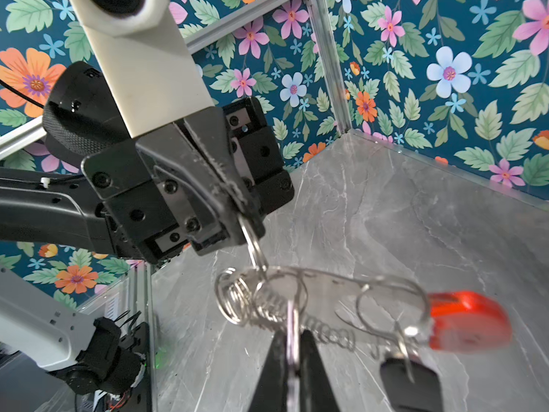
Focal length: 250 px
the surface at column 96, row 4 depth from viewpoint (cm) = 10
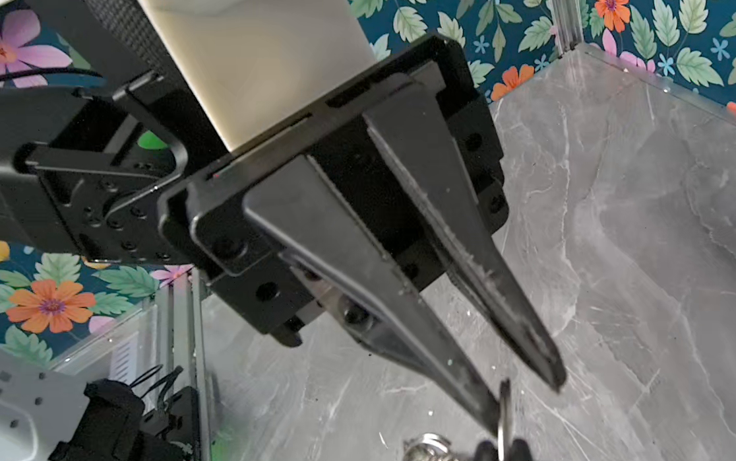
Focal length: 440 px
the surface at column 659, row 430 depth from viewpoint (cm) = 32
